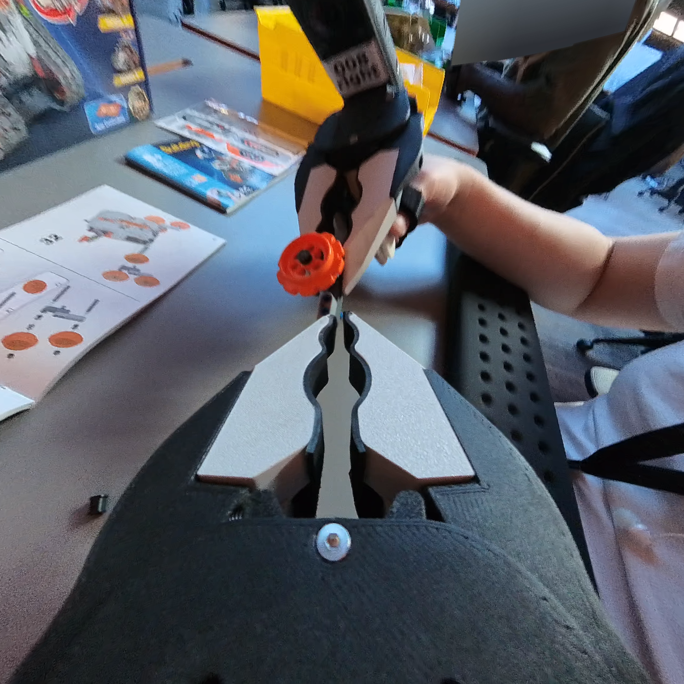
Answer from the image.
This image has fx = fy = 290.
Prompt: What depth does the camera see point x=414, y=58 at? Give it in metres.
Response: Maybe 0.537 metres.

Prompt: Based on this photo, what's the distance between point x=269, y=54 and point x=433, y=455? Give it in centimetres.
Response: The distance is about 62.1 centimetres.

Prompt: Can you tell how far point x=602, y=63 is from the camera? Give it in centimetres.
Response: About 66.1 centimetres from the camera.

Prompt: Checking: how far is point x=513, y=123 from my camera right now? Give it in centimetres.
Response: The depth is 80.1 centimetres.

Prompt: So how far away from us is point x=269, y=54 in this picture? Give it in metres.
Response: 0.446 metres.

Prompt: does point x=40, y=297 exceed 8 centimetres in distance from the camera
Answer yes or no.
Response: Yes

